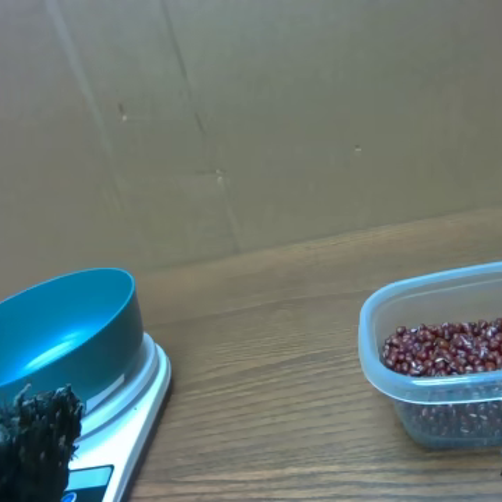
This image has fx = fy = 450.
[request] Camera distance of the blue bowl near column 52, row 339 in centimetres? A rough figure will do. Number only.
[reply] 43
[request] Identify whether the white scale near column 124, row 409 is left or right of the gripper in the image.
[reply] left
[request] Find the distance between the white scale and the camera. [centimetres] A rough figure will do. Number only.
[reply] 36
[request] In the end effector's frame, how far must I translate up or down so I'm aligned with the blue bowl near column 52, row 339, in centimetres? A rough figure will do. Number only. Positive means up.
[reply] -19
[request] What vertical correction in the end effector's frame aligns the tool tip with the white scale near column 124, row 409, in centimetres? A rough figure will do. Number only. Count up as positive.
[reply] -19
